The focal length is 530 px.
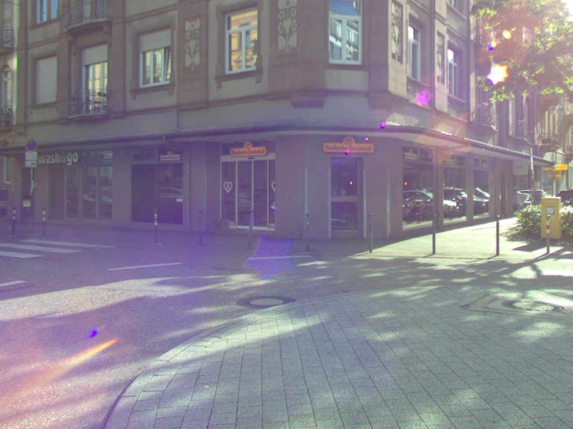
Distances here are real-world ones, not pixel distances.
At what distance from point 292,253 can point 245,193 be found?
23.4 ft

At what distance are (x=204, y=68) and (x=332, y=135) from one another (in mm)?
5188

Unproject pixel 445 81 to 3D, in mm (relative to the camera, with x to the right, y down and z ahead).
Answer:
(6026, -4897, 19419)

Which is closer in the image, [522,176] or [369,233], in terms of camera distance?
[369,233]

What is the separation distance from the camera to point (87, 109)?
858 inches

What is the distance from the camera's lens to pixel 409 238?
15.5 meters

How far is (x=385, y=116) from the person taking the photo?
15445 millimetres

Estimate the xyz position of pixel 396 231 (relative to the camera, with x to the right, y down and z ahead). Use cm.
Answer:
(333, 49, 1582)

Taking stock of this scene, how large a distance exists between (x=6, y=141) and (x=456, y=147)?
66.4 ft

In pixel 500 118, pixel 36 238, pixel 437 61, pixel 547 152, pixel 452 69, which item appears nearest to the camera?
pixel 36 238

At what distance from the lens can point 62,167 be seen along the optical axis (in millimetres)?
22265

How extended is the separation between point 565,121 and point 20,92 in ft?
139

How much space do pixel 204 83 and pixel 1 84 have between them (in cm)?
1374

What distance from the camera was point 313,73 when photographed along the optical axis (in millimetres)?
14906

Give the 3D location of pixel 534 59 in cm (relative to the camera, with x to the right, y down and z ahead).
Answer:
(740, -450, 1521)

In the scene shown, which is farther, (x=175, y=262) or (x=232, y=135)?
(x=232, y=135)

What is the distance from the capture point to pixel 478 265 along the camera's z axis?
1069cm

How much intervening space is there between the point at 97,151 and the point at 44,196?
3981mm

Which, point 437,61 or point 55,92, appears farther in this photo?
point 55,92

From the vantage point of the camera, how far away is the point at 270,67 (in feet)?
51.2

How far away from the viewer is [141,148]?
19123 mm

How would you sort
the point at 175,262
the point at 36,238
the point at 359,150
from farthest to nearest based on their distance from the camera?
1. the point at 36,238
2. the point at 359,150
3. the point at 175,262

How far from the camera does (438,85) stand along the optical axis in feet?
61.4
